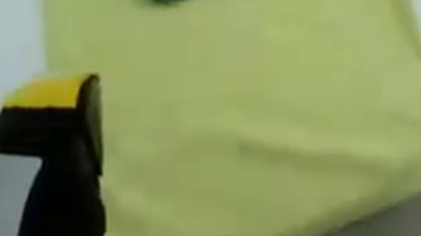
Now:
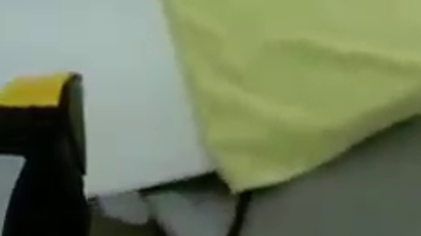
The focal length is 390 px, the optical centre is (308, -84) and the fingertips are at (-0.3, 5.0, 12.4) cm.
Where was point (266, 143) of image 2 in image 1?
out of view
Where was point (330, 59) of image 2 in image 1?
[262, 152]
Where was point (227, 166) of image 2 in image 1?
out of view
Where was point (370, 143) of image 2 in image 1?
out of view
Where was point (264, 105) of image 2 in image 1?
[166, 211]
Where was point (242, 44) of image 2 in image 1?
[146, 129]
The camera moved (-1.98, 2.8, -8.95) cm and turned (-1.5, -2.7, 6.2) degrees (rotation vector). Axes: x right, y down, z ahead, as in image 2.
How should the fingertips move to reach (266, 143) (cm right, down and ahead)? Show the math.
Match in image 1: out of view, so can't triangulate
Depth by eye ~ 22.6 cm
Right of the camera ~ -2.8 cm
Down from the camera ~ 15.1 cm
From the fingertips = (right, down, depth) - fingertips = (-2.8, 15.1, 22.6) - (-0.3, 5.0, 12.4) = (-2.5, 10.1, 10.2) cm
If I closed now, would that point be between the fingertips? no
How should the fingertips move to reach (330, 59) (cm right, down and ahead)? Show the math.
Match in image 1: (262, 152)
Lens distortion: too large to triangulate
Depth by eye ~ 30.3 cm
Right of the camera ~ 1.8 cm
Down from the camera ~ 11.7 cm
From the fingertips = (right, down, depth) - fingertips = (1.8, 11.7, 30.3) - (-0.3, 5.0, 12.4) = (2.1, 6.7, 17.9) cm
If I closed now, would that point be between the fingertips? no
